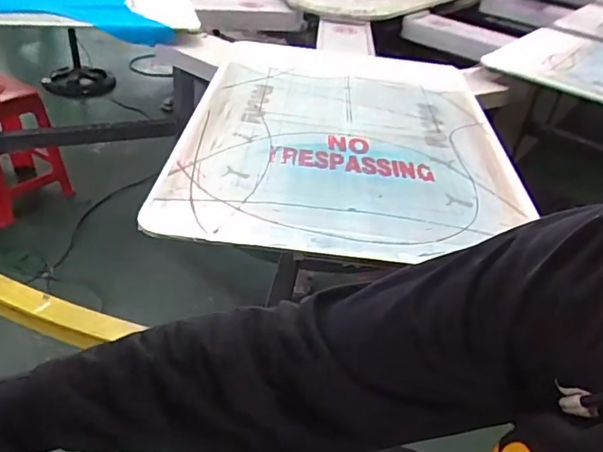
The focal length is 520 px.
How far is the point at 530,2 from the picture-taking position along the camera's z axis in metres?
2.092

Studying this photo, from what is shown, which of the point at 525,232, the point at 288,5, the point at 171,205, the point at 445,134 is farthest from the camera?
the point at 288,5

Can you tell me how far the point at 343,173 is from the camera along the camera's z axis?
88.2cm

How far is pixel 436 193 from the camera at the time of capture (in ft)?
2.833

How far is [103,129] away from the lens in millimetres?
1726

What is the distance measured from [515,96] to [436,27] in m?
0.531

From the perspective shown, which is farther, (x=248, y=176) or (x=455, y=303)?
(x=248, y=176)

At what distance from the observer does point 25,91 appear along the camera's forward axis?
76.34 inches

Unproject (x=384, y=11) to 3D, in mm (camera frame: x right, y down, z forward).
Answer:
(282, -732, 1786)

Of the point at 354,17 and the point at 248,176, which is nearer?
the point at 248,176

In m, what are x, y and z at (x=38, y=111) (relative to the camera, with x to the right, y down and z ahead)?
(-0.965, -0.419, 1.916)

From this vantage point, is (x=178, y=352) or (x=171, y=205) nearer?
(x=178, y=352)

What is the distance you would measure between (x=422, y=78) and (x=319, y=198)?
0.757 meters

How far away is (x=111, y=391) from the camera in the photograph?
379mm

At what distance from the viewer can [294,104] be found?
1076 millimetres

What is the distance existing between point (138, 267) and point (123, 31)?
2.625ft

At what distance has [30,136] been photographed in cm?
171.4

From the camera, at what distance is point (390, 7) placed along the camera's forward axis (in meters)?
1.836

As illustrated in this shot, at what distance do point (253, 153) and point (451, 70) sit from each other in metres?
0.834

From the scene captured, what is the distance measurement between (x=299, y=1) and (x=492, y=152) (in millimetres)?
998

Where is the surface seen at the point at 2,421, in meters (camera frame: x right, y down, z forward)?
(-0.206, 0.135, 0.360)

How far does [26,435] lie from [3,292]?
1.571ft

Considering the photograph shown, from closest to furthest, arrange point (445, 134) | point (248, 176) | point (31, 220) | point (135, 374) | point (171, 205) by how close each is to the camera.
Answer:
point (135, 374), point (171, 205), point (248, 176), point (445, 134), point (31, 220)
